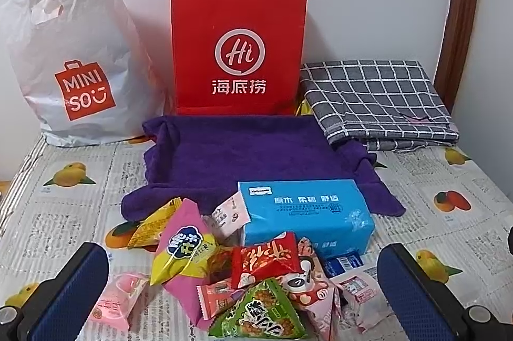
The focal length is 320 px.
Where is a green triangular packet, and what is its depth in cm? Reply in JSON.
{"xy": [260, 313], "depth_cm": 25.4}
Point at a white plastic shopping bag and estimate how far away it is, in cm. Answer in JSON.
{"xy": [75, 62], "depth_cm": 44.0}
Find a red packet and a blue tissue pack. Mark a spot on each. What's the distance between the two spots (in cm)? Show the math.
Red packet: pixel (265, 256), depth ≈ 29.8 cm
Blue tissue pack: pixel (301, 213), depth ≈ 34.6 cm
Offset in the image plane ≈ 5.4 cm
Depth offset = 34.6 - 29.8 = 4.8 cm
Total distance = √(offset in the image plane² + depth offset²) = √(5.4² + 4.8²) = 7.2 cm
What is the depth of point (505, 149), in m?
0.58
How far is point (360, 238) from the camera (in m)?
0.35
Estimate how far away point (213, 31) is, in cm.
49.1
